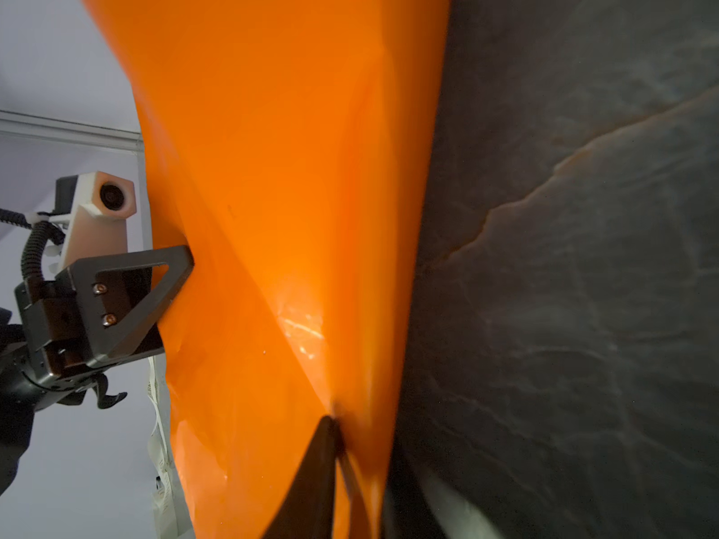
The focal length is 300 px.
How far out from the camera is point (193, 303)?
18.7cm

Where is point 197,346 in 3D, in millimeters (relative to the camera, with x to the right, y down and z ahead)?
(-101, 45, 187)

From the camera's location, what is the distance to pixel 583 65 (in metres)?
0.058

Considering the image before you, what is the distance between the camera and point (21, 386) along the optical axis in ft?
0.698

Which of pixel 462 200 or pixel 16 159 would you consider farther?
pixel 16 159

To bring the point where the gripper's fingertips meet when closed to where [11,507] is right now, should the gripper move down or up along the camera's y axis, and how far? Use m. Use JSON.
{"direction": "down", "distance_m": 0.379}

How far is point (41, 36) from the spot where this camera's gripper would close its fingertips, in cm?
55.8

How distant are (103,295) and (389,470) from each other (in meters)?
0.209

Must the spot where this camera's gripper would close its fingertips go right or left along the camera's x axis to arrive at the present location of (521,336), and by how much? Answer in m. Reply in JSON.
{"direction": "right", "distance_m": 0.042}

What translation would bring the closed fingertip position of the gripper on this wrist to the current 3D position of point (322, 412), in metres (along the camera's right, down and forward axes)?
(-0.010, 0.000, 0.014)

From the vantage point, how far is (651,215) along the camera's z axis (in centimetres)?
5.4

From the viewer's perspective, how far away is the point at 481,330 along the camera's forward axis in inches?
3.18

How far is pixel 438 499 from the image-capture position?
0.314 ft

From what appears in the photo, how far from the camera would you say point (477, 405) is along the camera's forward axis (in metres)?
0.083

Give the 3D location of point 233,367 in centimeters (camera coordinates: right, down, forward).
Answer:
(-6.6, 4.8, 15.8)

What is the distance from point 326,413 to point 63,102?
0.706m

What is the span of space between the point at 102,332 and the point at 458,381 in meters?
0.212

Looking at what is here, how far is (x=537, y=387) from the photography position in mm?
72

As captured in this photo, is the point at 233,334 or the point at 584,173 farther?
the point at 233,334

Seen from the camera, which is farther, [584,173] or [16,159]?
[16,159]

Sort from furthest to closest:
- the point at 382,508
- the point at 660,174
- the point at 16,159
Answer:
the point at 16,159 > the point at 382,508 > the point at 660,174

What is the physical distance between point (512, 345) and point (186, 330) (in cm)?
19.3

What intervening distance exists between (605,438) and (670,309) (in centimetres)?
2.7

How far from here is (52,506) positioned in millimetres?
613

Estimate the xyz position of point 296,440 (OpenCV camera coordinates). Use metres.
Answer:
(-0.025, 0.064, 0.123)

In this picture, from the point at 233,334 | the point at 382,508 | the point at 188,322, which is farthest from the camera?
the point at 188,322

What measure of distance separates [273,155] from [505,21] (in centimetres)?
5.9
